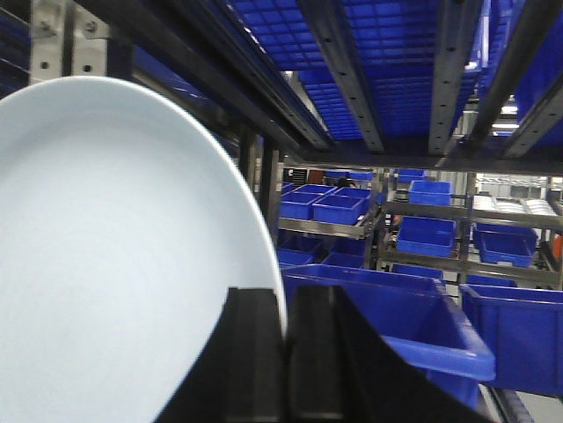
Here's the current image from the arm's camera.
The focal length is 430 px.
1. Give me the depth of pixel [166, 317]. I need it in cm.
The camera is 15 cm from pixel [166, 317].
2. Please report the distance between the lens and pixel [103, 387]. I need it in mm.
Looks like 154 mm.
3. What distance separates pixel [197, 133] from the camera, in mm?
Looks like 126 mm.
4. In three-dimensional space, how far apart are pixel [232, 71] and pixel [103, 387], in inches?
They're about 22 in apart.
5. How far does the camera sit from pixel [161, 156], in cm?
Approximately 15 cm.
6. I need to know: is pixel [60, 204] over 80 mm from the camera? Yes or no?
yes
